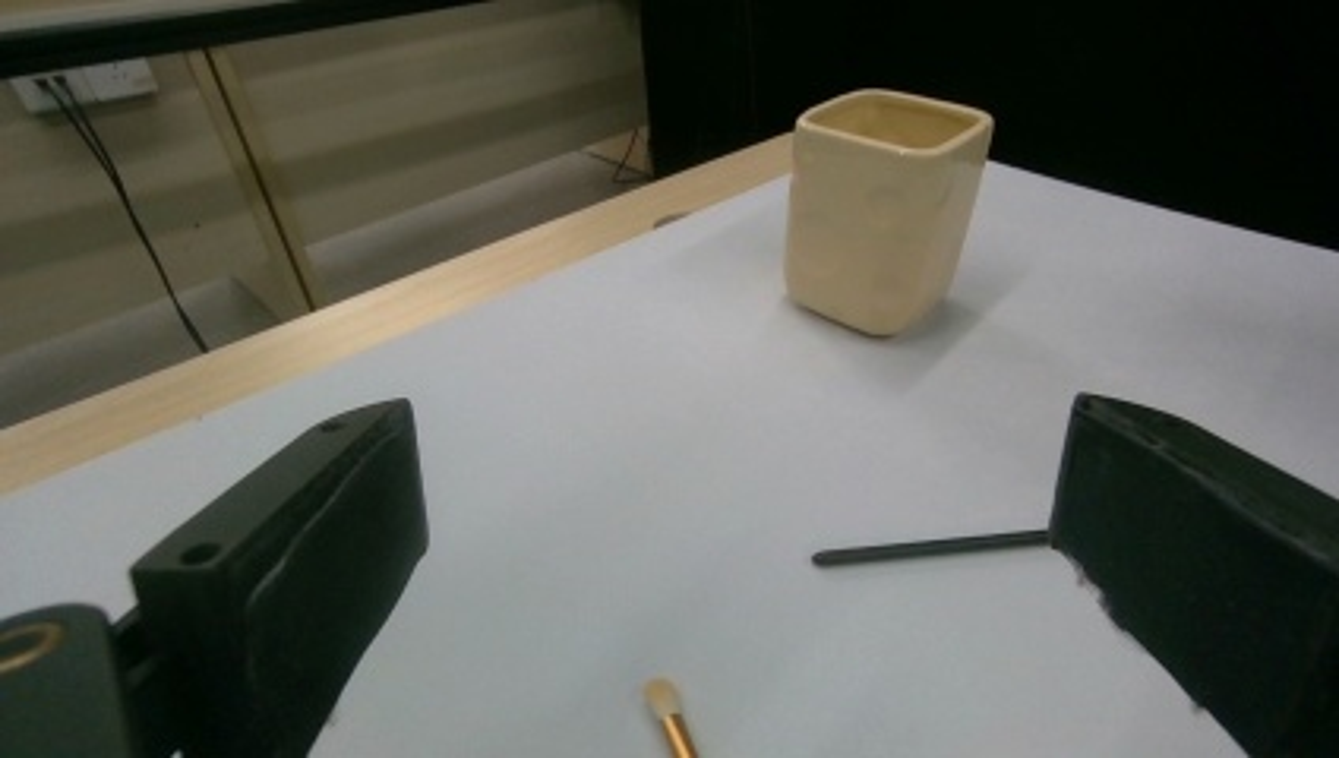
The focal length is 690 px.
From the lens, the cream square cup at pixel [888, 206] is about 33.4 cm away.
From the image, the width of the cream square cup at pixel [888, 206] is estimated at 9.6 cm.
